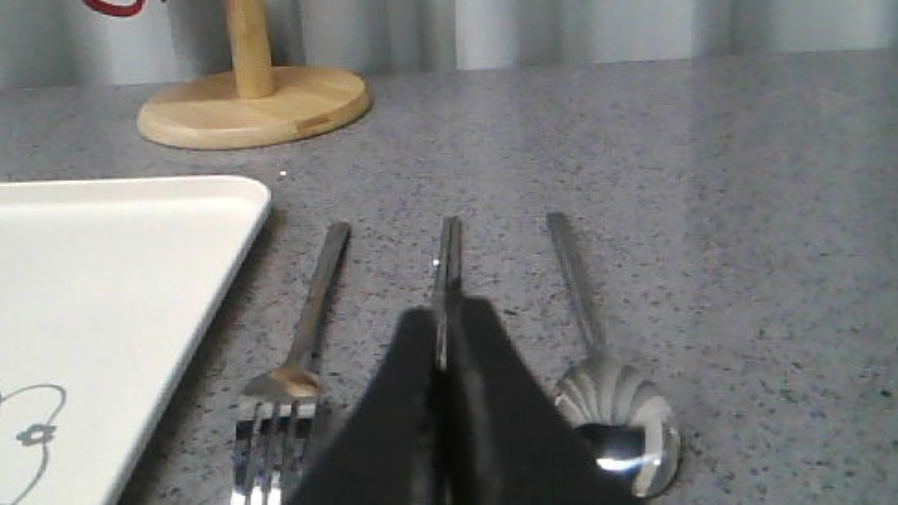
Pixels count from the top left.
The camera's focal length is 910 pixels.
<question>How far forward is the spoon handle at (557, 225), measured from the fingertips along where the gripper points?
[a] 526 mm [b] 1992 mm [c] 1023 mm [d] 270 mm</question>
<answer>[d]</answer>
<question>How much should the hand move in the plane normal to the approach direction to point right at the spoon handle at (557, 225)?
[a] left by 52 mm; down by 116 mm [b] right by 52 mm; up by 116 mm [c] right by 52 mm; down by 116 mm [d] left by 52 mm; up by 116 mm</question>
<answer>[c]</answer>
